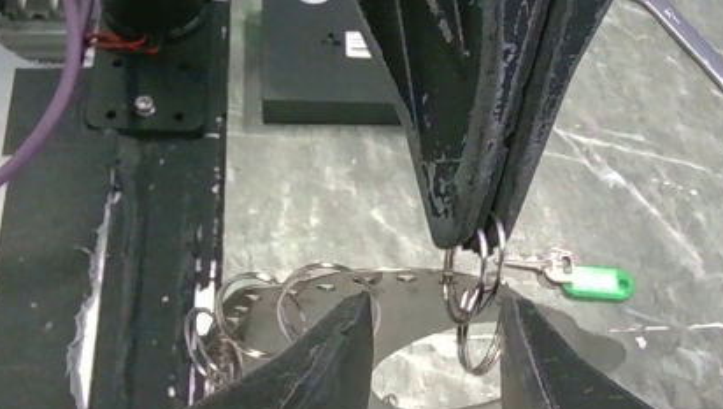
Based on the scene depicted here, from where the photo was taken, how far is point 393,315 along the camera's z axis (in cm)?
45.6

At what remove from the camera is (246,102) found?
0.52 metres

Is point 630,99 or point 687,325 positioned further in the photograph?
point 630,99

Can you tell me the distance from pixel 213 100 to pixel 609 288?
286 millimetres

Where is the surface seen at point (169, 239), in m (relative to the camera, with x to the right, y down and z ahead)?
(-0.111, 0.021, 0.466)

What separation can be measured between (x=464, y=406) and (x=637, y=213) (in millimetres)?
187

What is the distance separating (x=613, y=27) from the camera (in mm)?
590

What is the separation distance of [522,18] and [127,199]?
0.38 metres

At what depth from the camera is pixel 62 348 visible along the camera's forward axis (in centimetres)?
42.8

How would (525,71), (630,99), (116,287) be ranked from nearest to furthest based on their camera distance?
1. (525,71)
2. (116,287)
3. (630,99)

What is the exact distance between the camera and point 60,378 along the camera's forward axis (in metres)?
0.42

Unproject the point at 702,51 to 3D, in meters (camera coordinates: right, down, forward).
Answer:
(0.274, -0.123, 0.582)

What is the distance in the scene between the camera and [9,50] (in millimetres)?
519

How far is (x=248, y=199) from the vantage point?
0.49 m

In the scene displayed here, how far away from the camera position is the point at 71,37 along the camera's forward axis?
447 millimetres

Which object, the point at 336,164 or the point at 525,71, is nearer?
the point at 525,71

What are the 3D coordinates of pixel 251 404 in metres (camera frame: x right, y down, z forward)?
(-0.013, 0.024, 0.094)

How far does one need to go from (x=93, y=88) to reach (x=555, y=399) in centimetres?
46.6

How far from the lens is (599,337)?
458 mm

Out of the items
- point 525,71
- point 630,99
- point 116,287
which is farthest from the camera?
point 630,99

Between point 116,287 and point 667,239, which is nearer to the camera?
point 116,287

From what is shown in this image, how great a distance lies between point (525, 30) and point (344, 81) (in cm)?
38.1

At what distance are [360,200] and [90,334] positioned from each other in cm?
17.3
